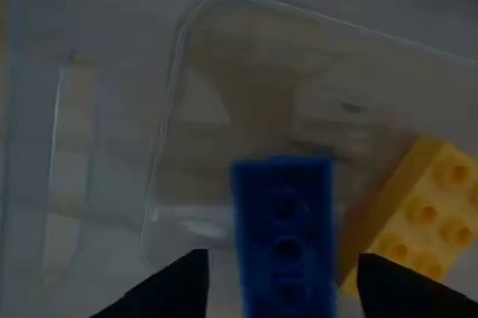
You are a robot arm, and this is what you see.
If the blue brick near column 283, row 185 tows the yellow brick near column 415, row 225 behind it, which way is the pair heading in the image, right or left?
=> Left.
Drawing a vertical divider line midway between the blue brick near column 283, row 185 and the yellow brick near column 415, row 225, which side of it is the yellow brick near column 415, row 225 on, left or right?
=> Right.
